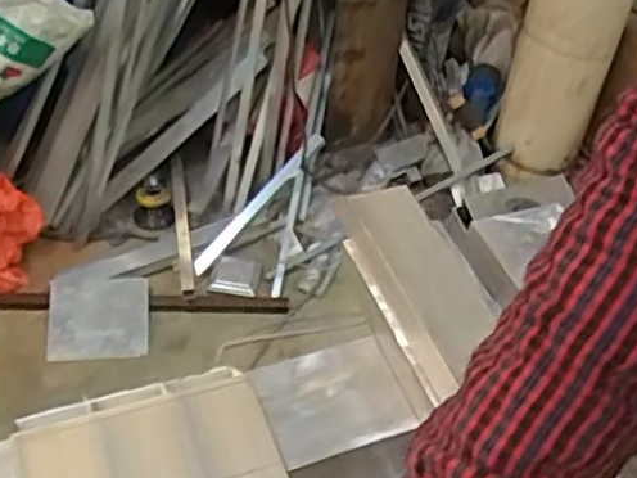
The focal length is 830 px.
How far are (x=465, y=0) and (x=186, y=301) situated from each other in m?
1.04

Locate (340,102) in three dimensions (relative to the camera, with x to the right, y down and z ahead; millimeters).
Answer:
(54, -321, 1958)

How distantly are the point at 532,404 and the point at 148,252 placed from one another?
4.706 ft

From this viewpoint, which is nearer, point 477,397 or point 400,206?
point 477,397

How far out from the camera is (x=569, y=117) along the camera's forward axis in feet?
5.90

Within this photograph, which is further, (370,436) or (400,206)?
(400,206)

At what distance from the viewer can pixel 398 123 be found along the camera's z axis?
2008 mm

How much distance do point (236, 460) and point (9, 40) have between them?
114.6cm

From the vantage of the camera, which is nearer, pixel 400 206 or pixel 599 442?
pixel 599 442

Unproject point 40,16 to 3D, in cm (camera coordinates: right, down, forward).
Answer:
(-49.2, -39.4, 148.0)

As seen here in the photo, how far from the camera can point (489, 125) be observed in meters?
1.90

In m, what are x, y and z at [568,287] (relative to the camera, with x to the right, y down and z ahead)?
(0.127, 0.025, 0.421)

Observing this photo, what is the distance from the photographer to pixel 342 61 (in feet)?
6.15

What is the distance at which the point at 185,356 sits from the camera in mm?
1614

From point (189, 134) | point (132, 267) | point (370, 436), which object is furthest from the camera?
point (189, 134)

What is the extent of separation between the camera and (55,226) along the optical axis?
179.4 cm

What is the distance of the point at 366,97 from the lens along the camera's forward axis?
1.98 meters

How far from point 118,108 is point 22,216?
316 millimetres

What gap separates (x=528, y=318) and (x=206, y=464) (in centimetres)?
27.4

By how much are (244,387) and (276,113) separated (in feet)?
4.29

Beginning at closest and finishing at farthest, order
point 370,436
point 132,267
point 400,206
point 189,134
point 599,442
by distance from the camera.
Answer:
1. point 599,442
2. point 370,436
3. point 400,206
4. point 132,267
5. point 189,134

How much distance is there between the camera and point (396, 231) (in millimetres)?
721

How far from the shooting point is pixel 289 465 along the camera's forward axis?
0.64 meters
